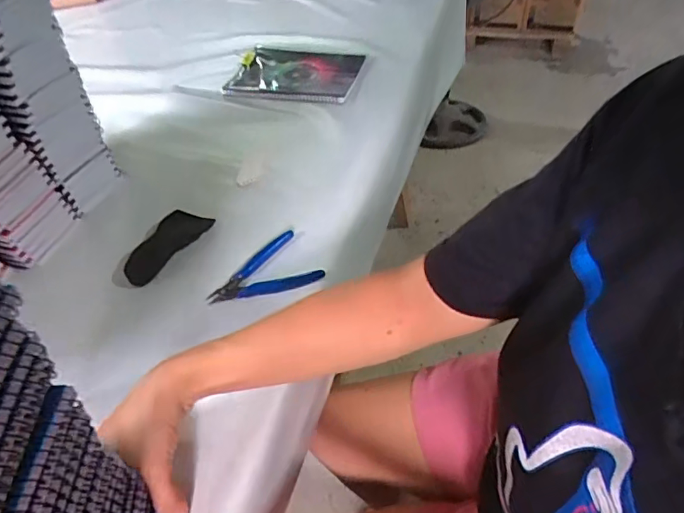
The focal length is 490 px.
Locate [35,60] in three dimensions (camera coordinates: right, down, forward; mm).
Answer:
(-314, -201, 504)

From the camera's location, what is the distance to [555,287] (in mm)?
271

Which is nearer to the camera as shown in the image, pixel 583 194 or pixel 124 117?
pixel 583 194

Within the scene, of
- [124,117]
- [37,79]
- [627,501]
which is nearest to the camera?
[627,501]

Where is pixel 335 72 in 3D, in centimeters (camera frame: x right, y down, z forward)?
(-1.1, -30.1, 80.4)

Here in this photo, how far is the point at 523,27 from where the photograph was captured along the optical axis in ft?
7.80

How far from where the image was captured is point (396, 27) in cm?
102.5

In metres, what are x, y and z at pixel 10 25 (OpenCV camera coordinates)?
(-0.314, -0.219, 0.465)

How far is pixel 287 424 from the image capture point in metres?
0.45

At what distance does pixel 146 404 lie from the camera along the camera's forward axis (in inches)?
13.66

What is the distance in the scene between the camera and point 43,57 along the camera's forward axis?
513mm

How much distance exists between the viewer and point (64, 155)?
579mm

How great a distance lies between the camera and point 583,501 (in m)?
0.25

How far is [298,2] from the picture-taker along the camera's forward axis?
1033 mm

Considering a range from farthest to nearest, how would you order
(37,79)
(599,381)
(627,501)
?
(37,79) > (599,381) > (627,501)

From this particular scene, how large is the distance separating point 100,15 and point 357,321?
1.01 meters

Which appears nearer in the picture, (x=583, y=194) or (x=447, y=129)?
(x=583, y=194)

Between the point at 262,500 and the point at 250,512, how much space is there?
19 mm

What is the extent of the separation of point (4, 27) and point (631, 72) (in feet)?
8.91

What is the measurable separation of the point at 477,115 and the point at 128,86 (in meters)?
1.64

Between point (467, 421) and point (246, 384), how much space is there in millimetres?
299

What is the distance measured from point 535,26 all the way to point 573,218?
2.58 metres
